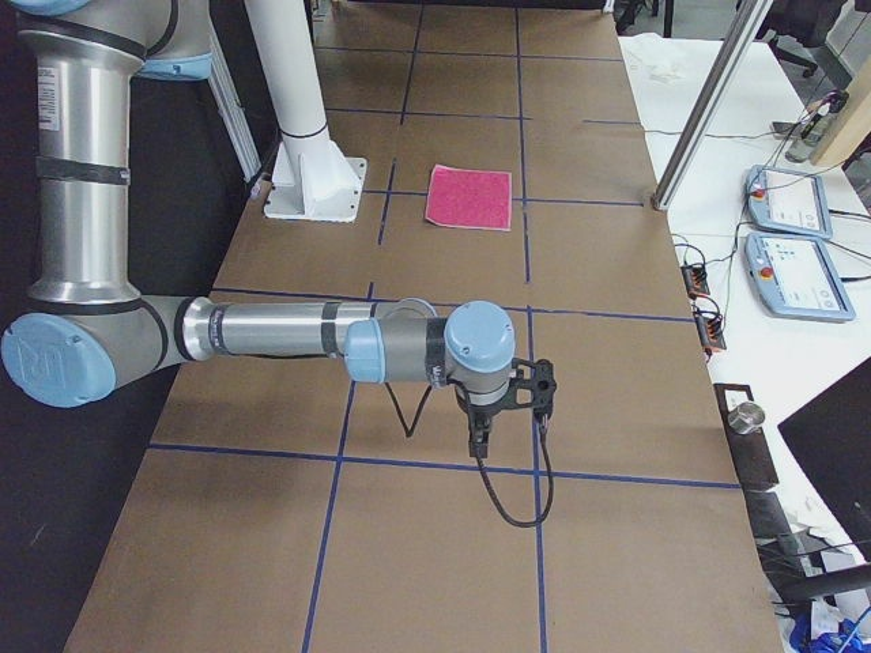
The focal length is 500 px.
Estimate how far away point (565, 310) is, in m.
1.23
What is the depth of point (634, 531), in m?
0.94
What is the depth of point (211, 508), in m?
0.96
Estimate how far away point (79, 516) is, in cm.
99.2
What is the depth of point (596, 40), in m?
2.00
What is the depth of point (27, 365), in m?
0.57
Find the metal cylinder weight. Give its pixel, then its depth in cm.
(745, 418), 108.1 cm
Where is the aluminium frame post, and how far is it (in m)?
(743, 21), 1.025 m
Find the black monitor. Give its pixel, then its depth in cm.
(829, 437), 88.5 cm
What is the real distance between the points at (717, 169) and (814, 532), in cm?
117.9
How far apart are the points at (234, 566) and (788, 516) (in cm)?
109.9
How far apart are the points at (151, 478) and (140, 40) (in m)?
0.80
